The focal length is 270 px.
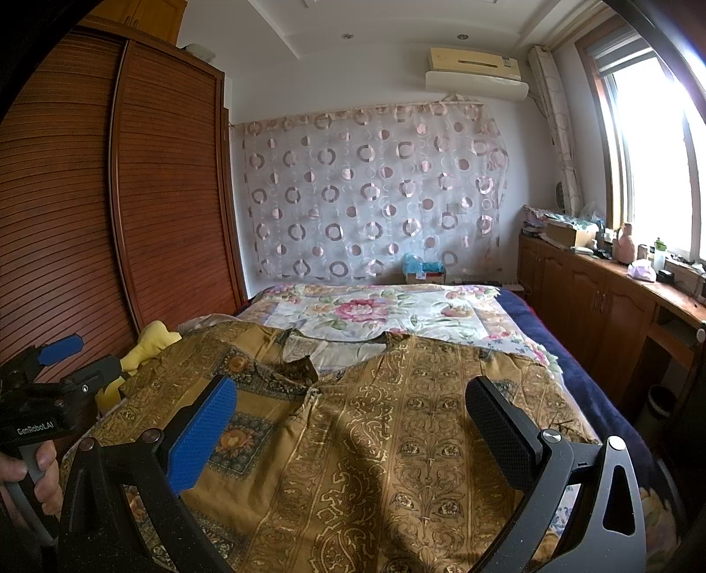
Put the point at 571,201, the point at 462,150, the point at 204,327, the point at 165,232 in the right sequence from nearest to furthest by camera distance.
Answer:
1. the point at 204,327
2. the point at 165,232
3. the point at 571,201
4. the point at 462,150

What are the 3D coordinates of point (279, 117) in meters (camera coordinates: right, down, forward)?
(-0.586, -1.472, 1.789)

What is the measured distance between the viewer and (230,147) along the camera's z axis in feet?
6.260

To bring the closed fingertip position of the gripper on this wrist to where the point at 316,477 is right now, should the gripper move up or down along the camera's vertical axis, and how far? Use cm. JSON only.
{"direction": "down", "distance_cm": 13.2}

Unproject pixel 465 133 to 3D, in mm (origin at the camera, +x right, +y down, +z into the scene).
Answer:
(852, -1252, 1650)

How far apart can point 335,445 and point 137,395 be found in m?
0.293

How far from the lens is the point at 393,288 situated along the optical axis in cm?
150.7

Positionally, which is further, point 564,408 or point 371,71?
point 371,71

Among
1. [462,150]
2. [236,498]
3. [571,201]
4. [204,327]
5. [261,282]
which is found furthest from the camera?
[261,282]

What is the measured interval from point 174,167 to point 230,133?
4.608 ft

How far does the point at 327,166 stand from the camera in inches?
74.78

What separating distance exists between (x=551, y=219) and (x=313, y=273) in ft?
6.035

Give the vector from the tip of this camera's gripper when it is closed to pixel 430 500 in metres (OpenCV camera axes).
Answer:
(0.068, 0.141, 0.058)

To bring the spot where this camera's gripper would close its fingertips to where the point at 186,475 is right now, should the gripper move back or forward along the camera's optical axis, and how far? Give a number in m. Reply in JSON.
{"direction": "back", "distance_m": 0.070}

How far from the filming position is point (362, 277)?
7.125 ft

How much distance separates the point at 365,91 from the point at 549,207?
1.748 metres

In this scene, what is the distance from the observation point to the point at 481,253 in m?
1.951

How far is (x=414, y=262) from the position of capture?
1.998 m

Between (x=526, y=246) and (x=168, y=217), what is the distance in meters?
2.247

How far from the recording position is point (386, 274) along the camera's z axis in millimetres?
2140

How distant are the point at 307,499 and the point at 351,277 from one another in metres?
2.022

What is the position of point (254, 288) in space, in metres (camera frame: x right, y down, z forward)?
(-0.869, -0.109, 2.326)

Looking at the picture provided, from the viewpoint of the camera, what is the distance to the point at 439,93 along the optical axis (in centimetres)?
157.4

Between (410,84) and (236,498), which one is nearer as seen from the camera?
(236,498)

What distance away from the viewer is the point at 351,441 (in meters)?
0.260

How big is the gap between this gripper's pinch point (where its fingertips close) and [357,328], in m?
0.941

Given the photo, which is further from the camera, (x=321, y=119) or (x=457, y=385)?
(x=321, y=119)
